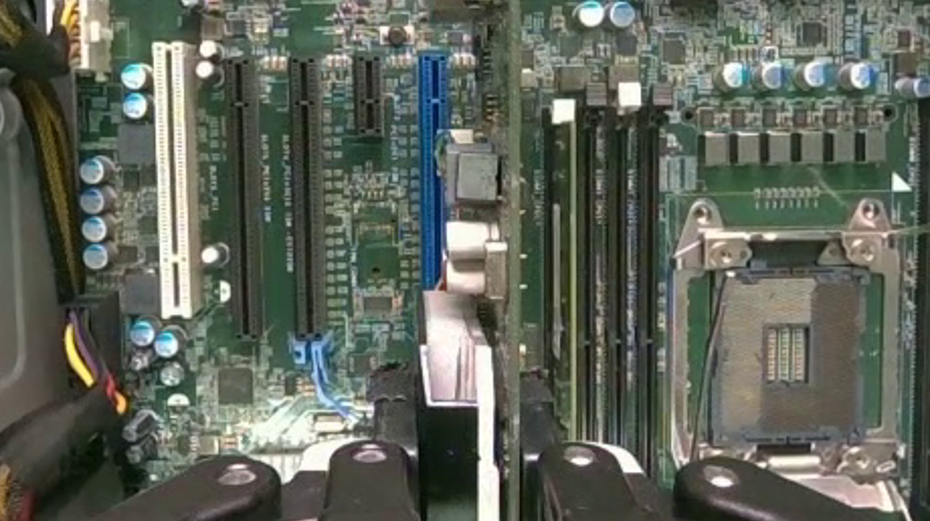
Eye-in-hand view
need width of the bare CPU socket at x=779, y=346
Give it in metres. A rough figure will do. 0.05 m
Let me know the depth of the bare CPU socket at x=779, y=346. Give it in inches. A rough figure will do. 10 in
